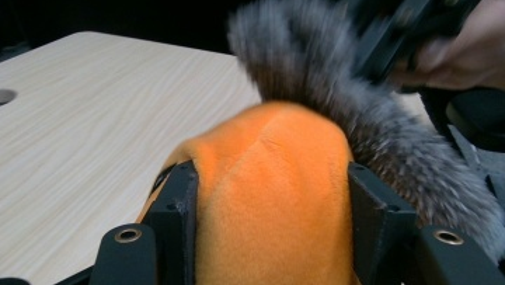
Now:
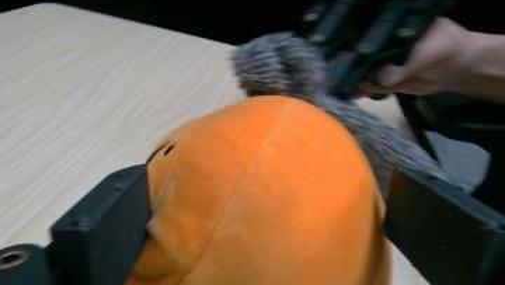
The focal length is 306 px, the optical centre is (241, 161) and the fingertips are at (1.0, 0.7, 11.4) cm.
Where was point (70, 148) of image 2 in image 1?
[100, 172]
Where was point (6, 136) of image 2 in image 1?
[45, 164]
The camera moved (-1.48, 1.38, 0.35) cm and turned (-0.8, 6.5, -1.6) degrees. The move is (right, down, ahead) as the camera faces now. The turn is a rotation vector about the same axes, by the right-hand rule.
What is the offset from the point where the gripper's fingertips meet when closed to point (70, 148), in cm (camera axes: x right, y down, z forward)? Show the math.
In image 1: (100, 172)
Lens distortion: small
With the camera's turn undone = (100, 172) rotated by (0.8, -6.5, 1.6) degrees = (55, 164)
Disparity in y = 164 - 148 = 16 px
Pixels from centre = 164 - 161 = 3 px
Depth = (focal length * move down - pixels from centre * move ahead) / disparity = (306 * 1.38 - 3 * 0.35) / 16 = (422.28 - 1.05) / 16 = 421.23 / 16 = 26.3 cm
Right of the camera = (x - centre x) * depth / focal length = (70 - 241) * 26.3 / 306 = -14.7 cm
Down from the camera = (y - centre y) * depth / focal length = (148 - 161) * 26.3 / 306 = -1.1 cm
From the fingertips = (right, down, depth) - fingertips = (-14.7, -1.1, 26.3) - (1.0, 0.7, 11.4) = (-15.7, -1.8, 14.9) cm
Would the fingertips close on that exact spot? no
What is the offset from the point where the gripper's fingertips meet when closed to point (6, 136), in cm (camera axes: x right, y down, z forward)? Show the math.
In image 1: (45, 164)
Lens distortion: small
With the camera's turn undone = (45, 164) rotated by (0.8, -6.5, 1.6) degrees = (-8, 153)
Disparity in y = 153 - 136 = 17 px
Pixels from centre = 153 - 161 = -8 px
Depth = (focal length * move down - pixels from centre * move ahead) / disparity = (306 * 1.38 - (-8) * 0.35) / 17 = (422.28 - (-2.8)) / 17 = 425.08 / 17 = 25.0 cm
Right of the camera: about -19.5 cm
Down from the camera: about -2.1 cm
From the fingertips = (right, down, depth) - fingertips = (-19.5, -2.1, 25.0) - (1.0, 0.7, 11.4) = (-20.5, -2.8, 13.6) cm
Would the fingertips close on that exact spot? no
